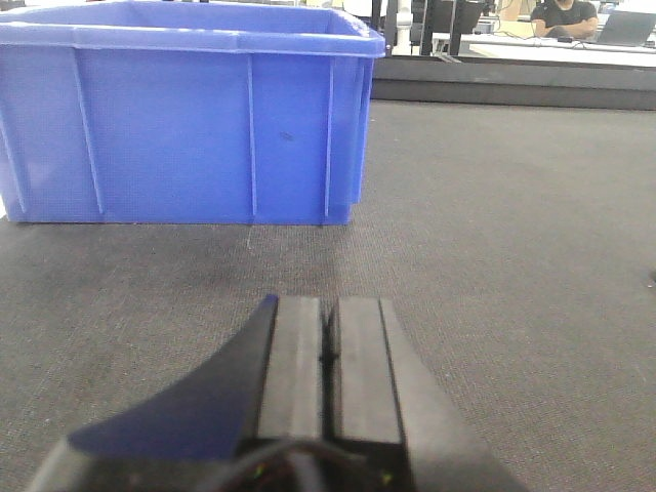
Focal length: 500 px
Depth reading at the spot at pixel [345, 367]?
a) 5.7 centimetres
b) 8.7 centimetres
b

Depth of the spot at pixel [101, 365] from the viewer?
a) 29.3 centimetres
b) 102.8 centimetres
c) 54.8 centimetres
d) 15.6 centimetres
a

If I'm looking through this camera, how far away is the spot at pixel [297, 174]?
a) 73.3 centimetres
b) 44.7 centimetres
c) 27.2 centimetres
b

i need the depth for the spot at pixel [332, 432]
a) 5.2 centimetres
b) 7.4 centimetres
b

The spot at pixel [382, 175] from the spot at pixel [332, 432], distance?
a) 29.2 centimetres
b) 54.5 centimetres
b

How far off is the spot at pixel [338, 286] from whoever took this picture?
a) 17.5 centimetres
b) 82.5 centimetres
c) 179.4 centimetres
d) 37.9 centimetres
d

